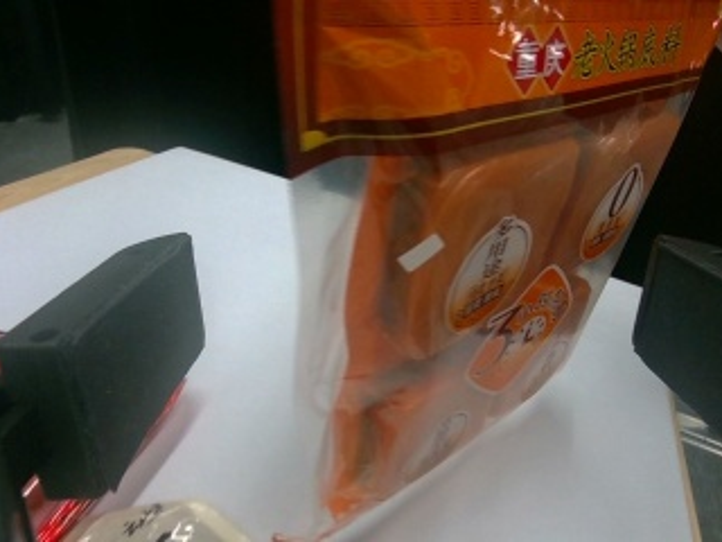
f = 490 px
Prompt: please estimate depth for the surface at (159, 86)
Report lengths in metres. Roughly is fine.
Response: 1.17 metres

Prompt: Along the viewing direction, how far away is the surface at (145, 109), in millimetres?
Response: 1211 millimetres

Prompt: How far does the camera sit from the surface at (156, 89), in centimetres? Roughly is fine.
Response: 118 centimetres

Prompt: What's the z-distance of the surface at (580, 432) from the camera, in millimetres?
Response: 282 millimetres

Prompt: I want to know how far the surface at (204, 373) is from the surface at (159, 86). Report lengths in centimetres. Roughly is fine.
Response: 109 centimetres

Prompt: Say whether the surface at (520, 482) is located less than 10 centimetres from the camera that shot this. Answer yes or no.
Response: no

